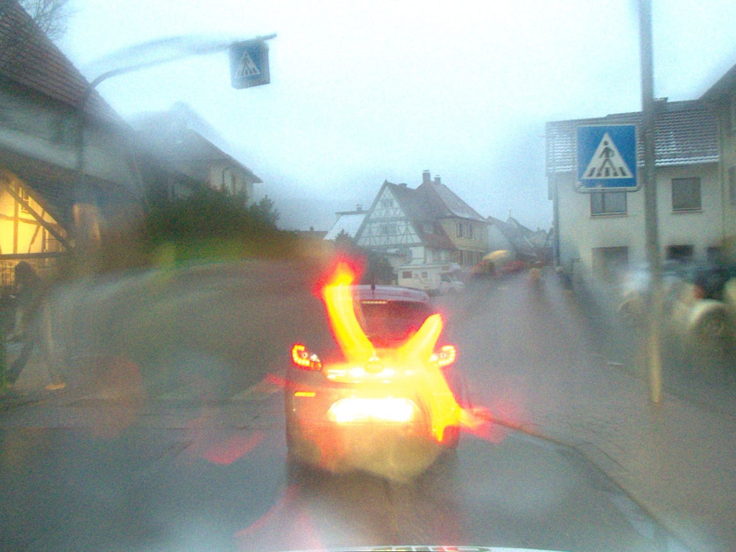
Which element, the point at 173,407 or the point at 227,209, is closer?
the point at 173,407

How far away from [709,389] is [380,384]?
5236mm

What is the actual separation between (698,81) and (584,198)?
102 inches

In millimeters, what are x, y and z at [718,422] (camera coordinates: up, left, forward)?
(-1400, -3512, 7335)

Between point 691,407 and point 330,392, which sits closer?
point 330,392

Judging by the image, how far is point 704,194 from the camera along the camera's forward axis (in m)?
31.7

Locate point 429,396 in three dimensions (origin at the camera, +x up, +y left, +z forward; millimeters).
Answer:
(-965, -516, 6210)

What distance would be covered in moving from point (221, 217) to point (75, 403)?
54.6 ft

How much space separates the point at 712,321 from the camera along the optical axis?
13134 mm

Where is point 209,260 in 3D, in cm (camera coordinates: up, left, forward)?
(50, 530, 2496)

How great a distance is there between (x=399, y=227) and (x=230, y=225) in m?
48.1

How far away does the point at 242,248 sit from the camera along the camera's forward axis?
85.5 feet

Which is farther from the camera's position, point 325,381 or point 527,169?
point 527,169

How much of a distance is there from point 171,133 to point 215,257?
114ft

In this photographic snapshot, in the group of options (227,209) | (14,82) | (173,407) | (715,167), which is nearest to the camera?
(173,407)

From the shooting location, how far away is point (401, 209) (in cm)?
7348

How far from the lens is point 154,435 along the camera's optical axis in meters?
7.65

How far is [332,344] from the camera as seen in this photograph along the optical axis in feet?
20.6

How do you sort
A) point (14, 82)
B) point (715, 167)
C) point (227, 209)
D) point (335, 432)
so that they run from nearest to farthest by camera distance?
point (335, 432) → point (14, 82) → point (227, 209) → point (715, 167)

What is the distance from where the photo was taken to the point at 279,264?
27.9 meters

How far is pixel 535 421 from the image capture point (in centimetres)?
805

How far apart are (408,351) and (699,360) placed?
812 centimetres

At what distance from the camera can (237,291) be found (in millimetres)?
25590
